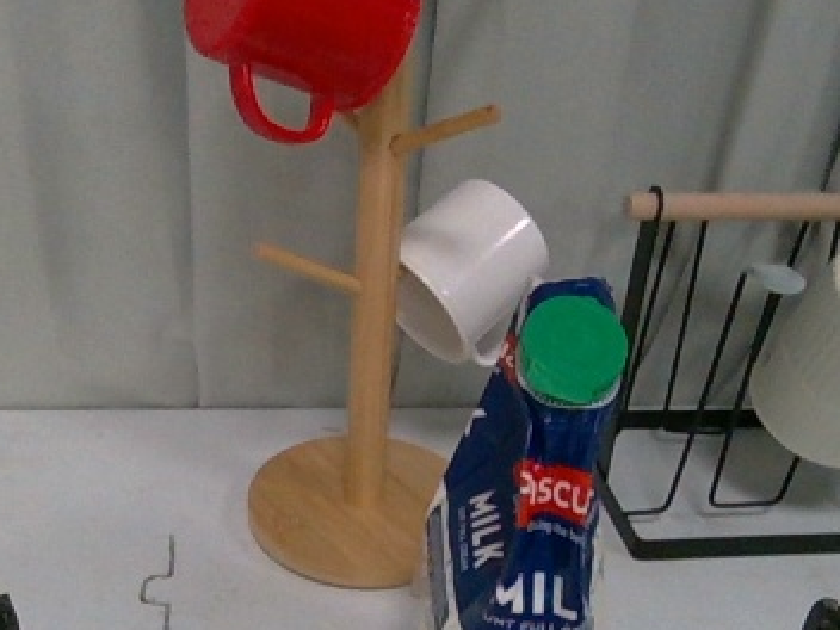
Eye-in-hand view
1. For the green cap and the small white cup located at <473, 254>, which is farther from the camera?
the small white cup
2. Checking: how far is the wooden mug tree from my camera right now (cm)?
51.9 centimeters
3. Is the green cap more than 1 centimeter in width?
yes
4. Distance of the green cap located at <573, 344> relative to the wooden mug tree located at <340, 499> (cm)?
26.7 centimeters
